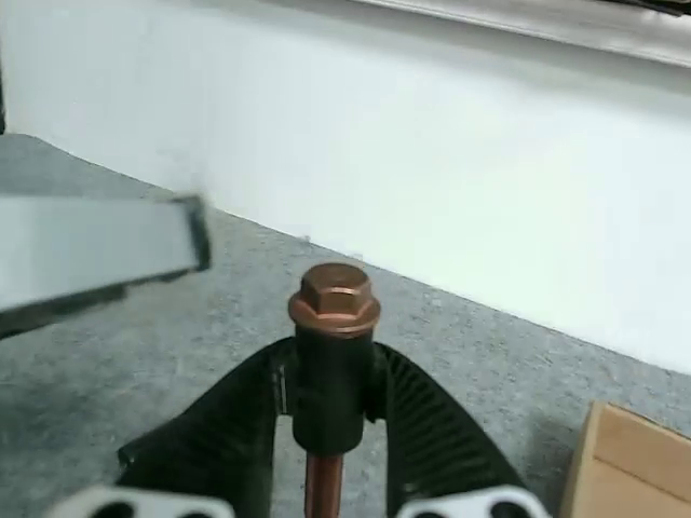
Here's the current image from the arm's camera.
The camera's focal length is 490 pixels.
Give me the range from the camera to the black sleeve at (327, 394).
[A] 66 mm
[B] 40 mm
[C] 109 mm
[C] 109 mm

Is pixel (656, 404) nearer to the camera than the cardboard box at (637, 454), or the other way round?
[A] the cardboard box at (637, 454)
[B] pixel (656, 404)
[A] the cardboard box at (637, 454)

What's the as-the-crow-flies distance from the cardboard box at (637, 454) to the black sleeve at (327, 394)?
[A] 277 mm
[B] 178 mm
[A] 277 mm

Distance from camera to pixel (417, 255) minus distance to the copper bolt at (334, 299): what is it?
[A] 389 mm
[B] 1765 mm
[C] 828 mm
[A] 389 mm

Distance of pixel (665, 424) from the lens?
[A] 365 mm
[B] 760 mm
[A] 365 mm

